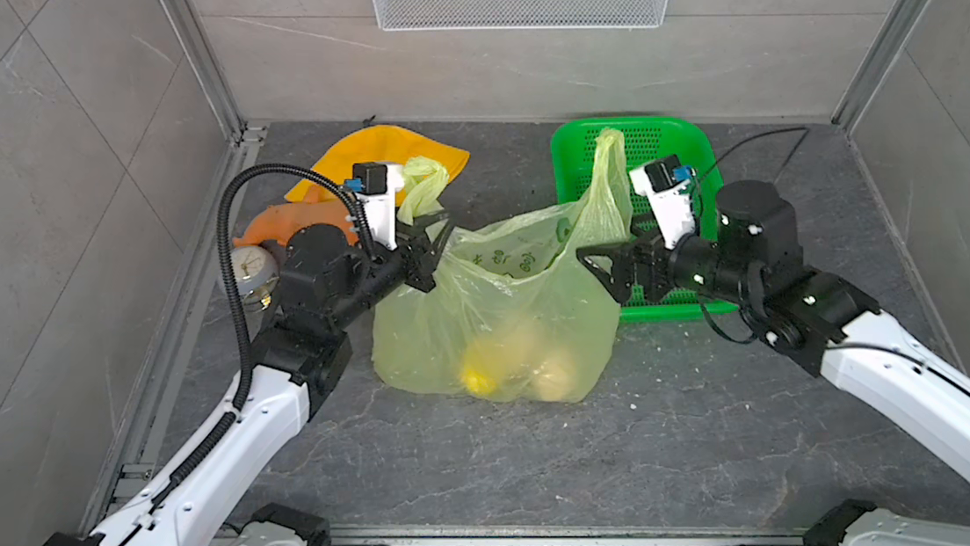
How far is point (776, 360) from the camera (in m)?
0.934
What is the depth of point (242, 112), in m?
1.252
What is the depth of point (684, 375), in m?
0.918
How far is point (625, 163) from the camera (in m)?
0.737
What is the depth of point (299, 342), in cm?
60.1
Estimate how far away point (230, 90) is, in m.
1.213
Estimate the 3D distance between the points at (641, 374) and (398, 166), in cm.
49.3
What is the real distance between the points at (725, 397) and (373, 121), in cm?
76.0
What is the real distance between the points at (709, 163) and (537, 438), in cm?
51.5
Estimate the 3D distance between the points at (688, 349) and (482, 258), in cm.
34.4
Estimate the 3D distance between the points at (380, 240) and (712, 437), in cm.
52.9
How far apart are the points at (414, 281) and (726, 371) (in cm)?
50.0
